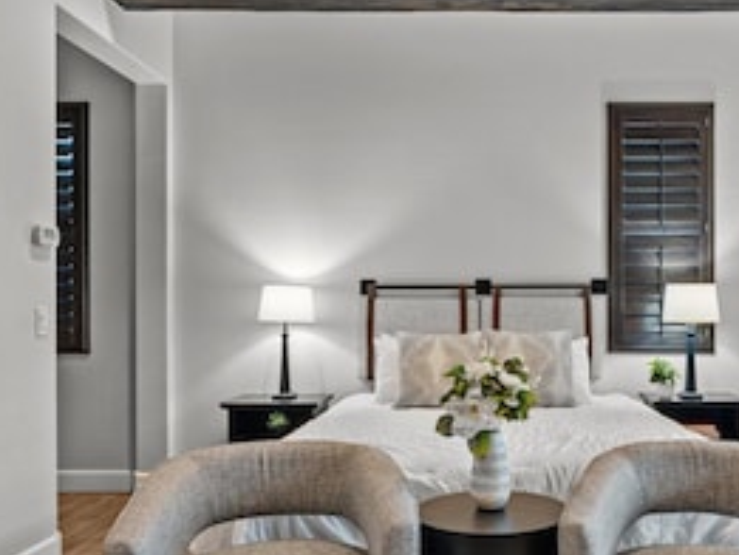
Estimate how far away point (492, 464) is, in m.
2.50
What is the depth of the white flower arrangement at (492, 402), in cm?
255.7
